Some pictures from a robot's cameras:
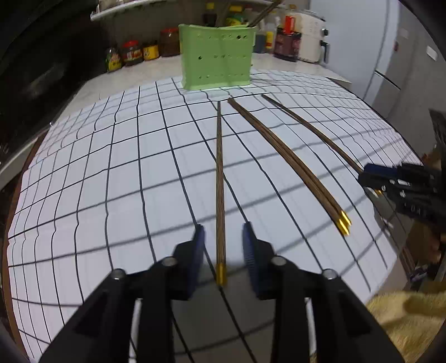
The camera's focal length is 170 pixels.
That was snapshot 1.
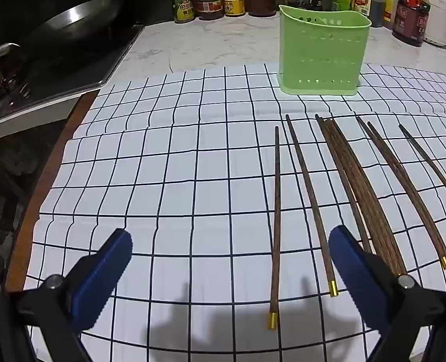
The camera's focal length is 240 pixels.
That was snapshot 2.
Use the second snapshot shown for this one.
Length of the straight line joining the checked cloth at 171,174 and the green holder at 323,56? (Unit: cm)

Roughly 28.4 cm

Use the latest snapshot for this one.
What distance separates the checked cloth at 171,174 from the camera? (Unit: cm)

Roughly 30.1 cm

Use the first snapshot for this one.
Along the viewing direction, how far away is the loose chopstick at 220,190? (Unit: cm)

Roughly 15.5 cm

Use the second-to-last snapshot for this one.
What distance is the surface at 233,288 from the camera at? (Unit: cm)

Roughly 10.8 cm

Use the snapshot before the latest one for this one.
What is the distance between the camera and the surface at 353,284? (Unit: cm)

Roughly 10.2 cm

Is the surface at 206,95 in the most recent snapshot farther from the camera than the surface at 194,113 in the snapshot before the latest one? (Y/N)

Y

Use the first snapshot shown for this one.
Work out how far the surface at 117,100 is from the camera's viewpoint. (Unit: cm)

Roughly 28.3 cm

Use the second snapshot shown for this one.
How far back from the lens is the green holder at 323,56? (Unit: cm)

Roughly 31.4 cm

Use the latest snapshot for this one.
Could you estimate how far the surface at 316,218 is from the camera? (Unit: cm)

Roughly 24.5 cm

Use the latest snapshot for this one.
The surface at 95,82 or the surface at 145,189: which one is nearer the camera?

The surface at 145,189

